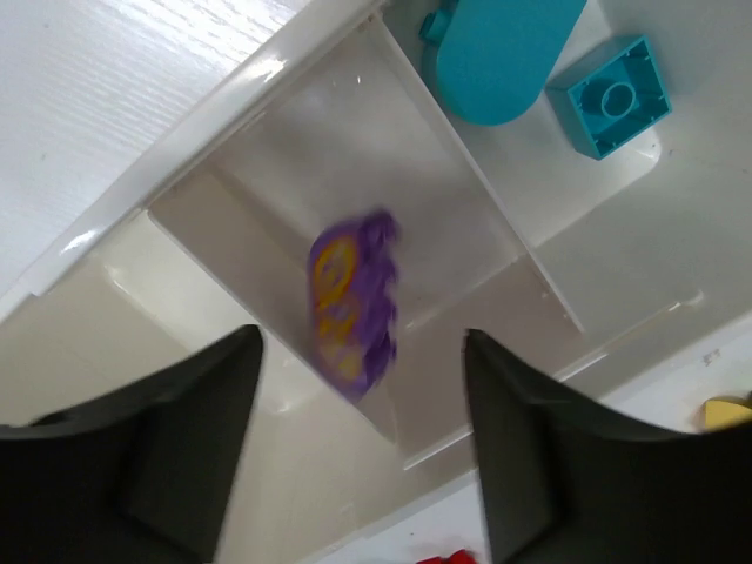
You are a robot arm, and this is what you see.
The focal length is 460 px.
What is the remaining forward travel for the fingers to reach the blurred purple brick? Use centimetres. Just the number. 2.2
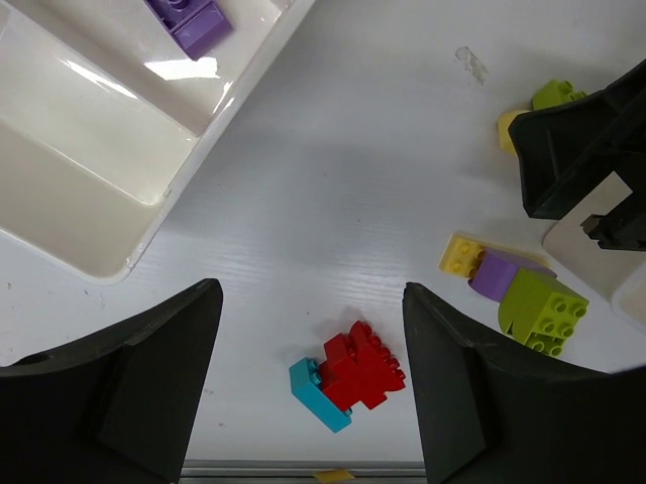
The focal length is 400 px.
What is the remaining forward travel for the fingers to reach the purple brick at pixel (190, 20)? Use centimetres. Just the number. 15.8
